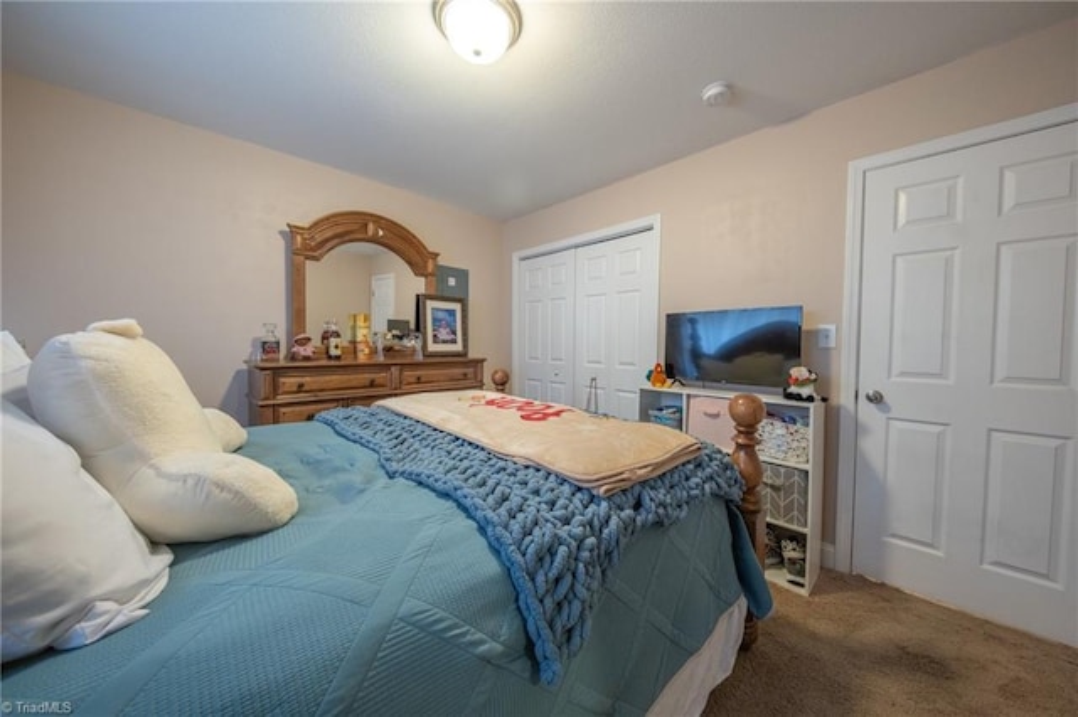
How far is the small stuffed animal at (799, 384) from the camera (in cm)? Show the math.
Endpoints: (801, 365), (801, 400)
True size: about 17.5 cm
Size in pixels = 400 - 365 = 35 px
Focal length: about 380 px
Distance = focal length * true size / size in pixels = 380 * 17.5 / 35 = 190.0 cm
